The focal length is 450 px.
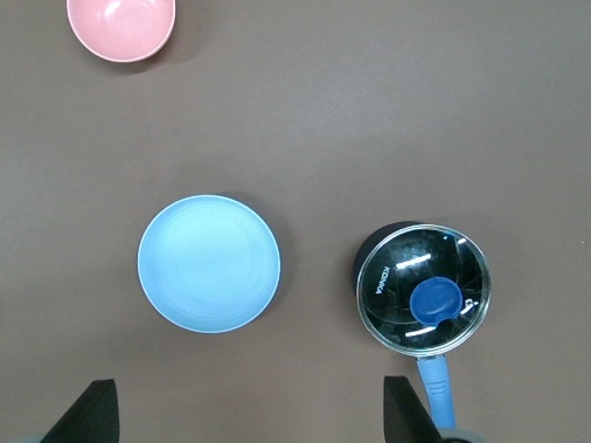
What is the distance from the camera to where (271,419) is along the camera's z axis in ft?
2.241

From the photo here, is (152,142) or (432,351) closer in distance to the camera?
(432,351)

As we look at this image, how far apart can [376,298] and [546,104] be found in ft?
1.203

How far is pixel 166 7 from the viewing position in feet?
1.895

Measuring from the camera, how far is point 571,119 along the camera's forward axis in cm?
63.7

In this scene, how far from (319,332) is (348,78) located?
0.367 metres

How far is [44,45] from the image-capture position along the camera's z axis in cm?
61.1

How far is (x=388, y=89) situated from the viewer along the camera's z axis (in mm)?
632

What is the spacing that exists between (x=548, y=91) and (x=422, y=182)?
0.211m

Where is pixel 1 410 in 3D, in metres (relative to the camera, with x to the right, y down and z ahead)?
(-0.452, 0.291, 0.674)

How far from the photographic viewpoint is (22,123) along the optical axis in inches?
24.62

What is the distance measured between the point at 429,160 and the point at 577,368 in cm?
38.0

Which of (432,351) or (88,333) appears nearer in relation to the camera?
(432,351)

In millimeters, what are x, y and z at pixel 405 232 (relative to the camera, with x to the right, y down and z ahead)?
(132, 13, 546)

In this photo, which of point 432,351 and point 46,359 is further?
point 46,359

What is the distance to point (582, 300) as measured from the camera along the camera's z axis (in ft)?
2.184

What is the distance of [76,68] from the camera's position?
61.8 cm

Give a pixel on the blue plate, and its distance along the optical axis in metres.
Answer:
(209, 264), 0.655 metres
